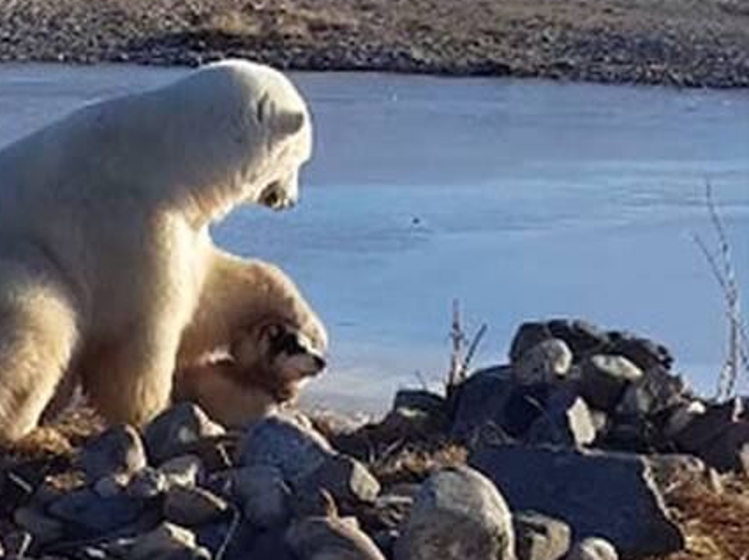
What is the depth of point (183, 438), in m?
7.562
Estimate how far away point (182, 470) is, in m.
6.949
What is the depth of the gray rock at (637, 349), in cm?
896.9
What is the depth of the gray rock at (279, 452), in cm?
691.4
